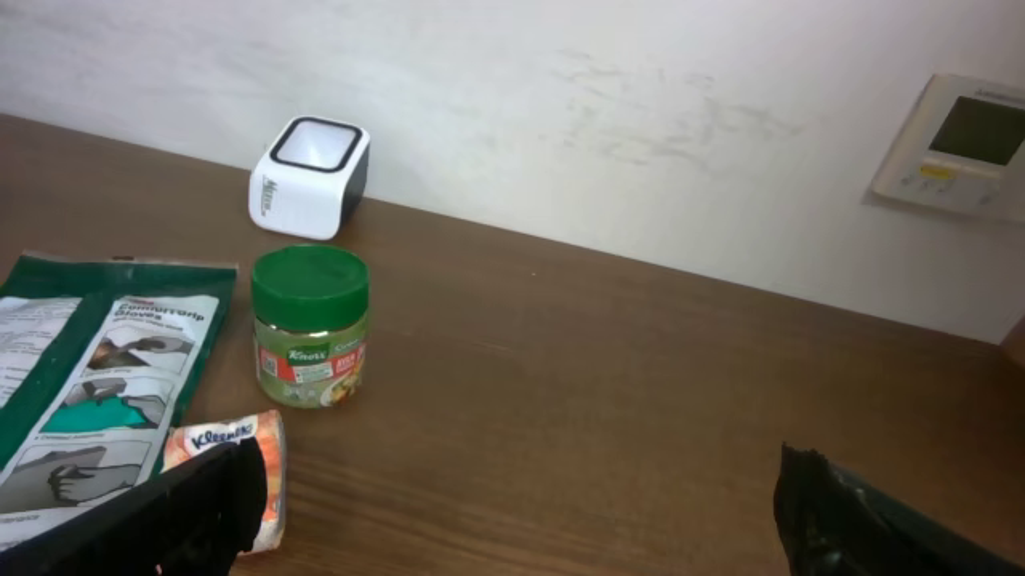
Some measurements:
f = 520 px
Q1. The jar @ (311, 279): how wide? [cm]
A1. About 6.2 cm, judging by the image.

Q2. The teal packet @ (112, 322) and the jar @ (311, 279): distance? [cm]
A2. Looks like 14.9 cm.

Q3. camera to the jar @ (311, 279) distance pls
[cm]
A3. 30.2 cm, roughly.

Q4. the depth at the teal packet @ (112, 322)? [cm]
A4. I'd say 33.5 cm.

